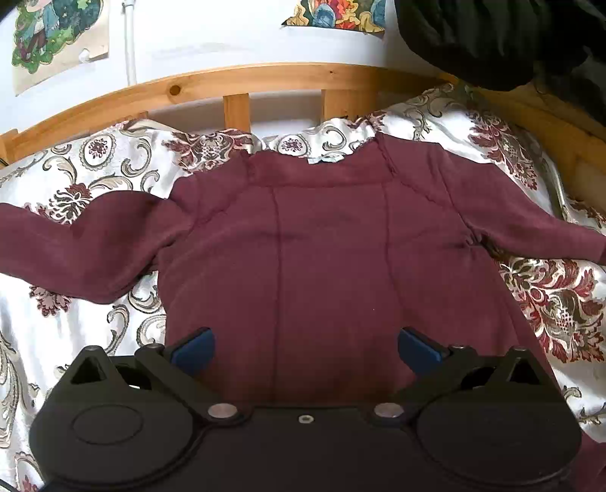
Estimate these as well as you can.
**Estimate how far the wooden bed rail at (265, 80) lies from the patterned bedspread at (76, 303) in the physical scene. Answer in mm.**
~452 millimeters

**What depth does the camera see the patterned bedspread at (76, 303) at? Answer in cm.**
~22.0 centimeters

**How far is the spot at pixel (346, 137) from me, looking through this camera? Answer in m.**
~0.454 meters

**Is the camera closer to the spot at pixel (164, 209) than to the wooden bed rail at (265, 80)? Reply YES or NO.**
YES

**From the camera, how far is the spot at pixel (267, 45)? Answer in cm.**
~43.5 centimeters

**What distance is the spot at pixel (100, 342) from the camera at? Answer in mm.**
~206 millimeters

